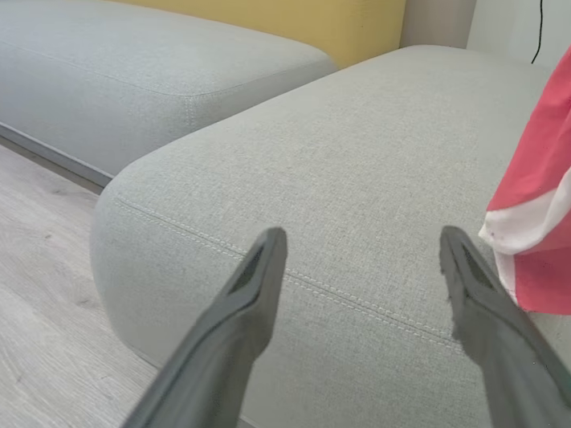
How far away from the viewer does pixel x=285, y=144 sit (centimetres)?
~52.8 centimetres
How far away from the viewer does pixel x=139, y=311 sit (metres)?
~0.519 metres
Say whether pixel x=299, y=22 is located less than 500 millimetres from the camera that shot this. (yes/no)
no
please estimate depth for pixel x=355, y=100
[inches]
~25.7 inches
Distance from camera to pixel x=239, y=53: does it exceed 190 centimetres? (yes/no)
no
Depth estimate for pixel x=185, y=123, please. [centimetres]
~80.0 centimetres
